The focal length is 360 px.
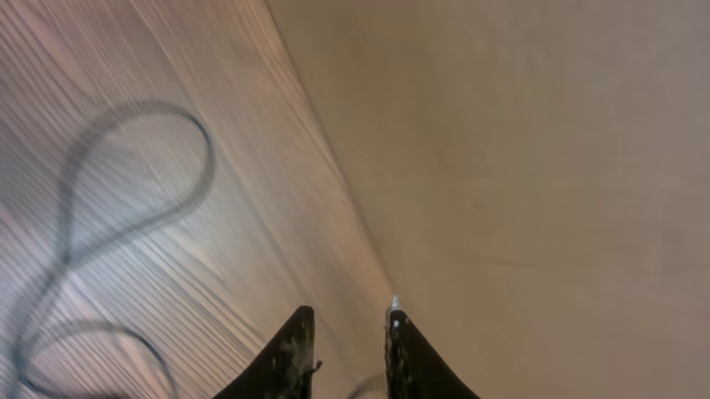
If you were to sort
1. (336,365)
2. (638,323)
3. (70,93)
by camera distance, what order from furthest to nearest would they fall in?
(336,365)
(638,323)
(70,93)

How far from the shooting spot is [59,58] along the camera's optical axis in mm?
361

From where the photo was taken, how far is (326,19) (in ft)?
1.521

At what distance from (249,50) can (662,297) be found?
585 millimetres

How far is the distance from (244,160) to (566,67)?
1.293ft

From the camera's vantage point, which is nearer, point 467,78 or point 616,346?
point 467,78

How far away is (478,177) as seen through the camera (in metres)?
0.452

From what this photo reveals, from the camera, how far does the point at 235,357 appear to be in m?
0.500

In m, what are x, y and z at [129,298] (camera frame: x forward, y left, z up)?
(0.410, 0.260, -0.113)

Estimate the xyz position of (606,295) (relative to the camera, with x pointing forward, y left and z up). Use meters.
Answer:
(0.427, -0.299, -0.114)

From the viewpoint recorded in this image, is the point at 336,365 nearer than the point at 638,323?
No

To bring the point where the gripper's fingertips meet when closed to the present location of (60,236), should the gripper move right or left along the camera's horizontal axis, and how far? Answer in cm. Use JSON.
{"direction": "left", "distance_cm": 30.3}

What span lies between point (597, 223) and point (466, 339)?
369mm

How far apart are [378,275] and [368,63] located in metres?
0.396

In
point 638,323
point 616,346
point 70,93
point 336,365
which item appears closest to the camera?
point 70,93

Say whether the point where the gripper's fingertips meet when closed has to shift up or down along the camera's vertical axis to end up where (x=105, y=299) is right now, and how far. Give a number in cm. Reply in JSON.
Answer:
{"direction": "down", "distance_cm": 7.6}

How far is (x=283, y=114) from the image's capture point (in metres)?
0.541

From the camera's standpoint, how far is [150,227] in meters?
0.422

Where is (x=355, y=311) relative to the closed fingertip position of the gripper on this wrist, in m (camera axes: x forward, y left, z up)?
(0.559, 0.001, -0.169)

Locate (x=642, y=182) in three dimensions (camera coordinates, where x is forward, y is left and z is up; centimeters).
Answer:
(33.6, -27.0, 1.7)

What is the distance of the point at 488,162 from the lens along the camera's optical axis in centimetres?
43.1

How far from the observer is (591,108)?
33.0 centimetres

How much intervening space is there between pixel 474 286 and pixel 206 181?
427mm

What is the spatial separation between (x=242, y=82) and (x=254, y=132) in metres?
0.069

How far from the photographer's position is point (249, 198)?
0.507 m

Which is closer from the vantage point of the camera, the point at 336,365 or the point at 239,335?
the point at 239,335

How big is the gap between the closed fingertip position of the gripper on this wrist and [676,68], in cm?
34.0
